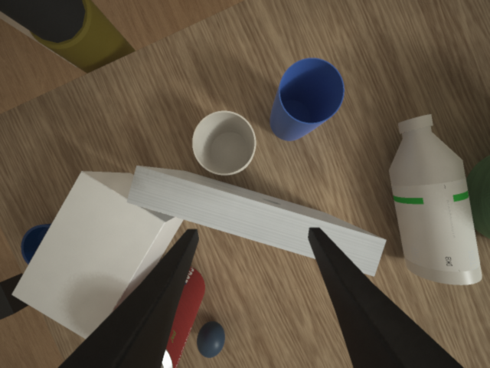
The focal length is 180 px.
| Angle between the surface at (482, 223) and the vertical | 18 degrees |
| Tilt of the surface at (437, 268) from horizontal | 47 degrees |
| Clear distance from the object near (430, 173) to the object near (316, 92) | 100 mm |
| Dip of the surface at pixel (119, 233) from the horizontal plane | 0 degrees |
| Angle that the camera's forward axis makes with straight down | 2 degrees |
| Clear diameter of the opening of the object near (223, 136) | 64 mm |
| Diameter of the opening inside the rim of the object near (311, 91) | 58 mm |
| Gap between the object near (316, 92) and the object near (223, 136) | 31 mm |
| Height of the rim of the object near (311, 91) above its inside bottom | 83 mm |
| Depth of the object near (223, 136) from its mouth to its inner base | 59 mm |
